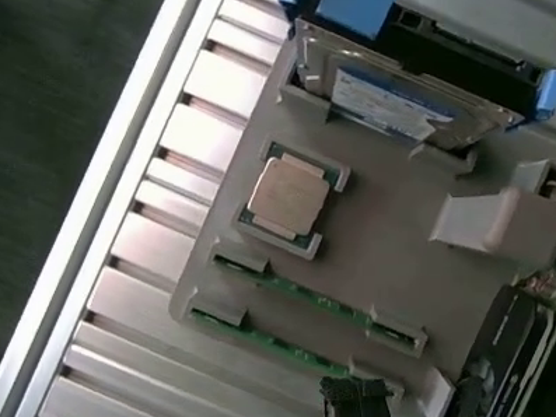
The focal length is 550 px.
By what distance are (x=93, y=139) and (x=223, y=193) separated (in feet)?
3.15

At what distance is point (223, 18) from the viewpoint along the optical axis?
0.38m

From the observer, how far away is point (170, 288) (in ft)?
1.25

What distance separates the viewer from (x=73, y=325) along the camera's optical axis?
0.38m

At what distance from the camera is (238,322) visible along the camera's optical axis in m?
0.34

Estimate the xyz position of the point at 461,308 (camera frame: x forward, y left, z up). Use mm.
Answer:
(356, -121, -66)

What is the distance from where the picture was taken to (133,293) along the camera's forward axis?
379mm

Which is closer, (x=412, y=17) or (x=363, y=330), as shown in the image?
(x=412, y=17)

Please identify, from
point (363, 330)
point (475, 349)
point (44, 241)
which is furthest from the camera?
point (44, 241)

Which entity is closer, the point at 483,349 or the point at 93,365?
the point at 483,349

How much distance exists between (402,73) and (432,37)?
0.02 metres

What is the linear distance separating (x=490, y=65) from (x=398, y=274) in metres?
0.18

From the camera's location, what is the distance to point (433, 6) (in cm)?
36.6

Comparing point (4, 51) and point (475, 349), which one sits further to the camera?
point (4, 51)

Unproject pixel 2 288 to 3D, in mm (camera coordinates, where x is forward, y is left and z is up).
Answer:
(1254, 596, -174)

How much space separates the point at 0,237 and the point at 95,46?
467 millimetres

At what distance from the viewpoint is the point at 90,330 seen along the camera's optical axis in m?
0.38

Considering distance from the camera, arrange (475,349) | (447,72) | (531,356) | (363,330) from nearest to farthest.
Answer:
(447,72), (531,356), (475,349), (363,330)

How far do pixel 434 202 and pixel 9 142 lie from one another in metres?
1.15

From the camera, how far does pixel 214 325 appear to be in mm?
345

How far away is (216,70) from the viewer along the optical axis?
37.6 centimetres

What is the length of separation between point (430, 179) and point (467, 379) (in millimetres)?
128

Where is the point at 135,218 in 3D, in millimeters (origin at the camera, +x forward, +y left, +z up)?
(380, 95, -7)
